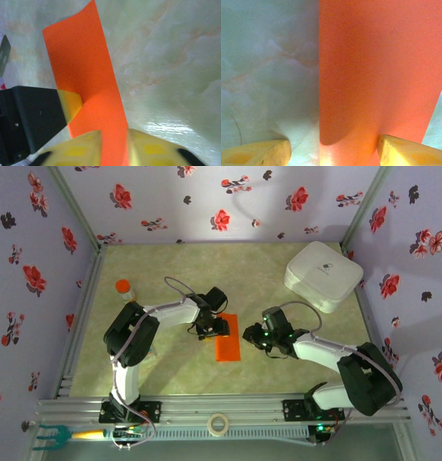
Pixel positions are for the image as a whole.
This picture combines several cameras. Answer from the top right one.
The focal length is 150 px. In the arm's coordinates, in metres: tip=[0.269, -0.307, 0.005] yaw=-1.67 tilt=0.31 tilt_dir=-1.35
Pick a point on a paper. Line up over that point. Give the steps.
Paper: at (379, 62)
Where the gripper would land: (330, 132)
Error right in the image: about 0.024 m
Error up in the image: about 0.046 m
Image right, in the arm's axes = (cos(yaw), sin(yaw)) = (cos(-1.67), sin(-1.67)) = (-0.099, -0.995)
Image up, in the arm's axes = (-sin(yaw), cos(yaw)) = (0.995, -0.099)
Move = error right * image right + error up * image up = 0.024 * (-0.099, -0.995) + 0.046 * (0.995, -0.099) = (0.043, -0.028) m
Goal = tip + move = (0.269, -0.307) + (0.043, -0.028) = (0.312, -0.335) m
Distance to move = sqrt(0.043^2 + (-0.028)^2) = 0.051 m
Lined up before moving (within 0.02 m)? 0.051 >= 0.02, so no
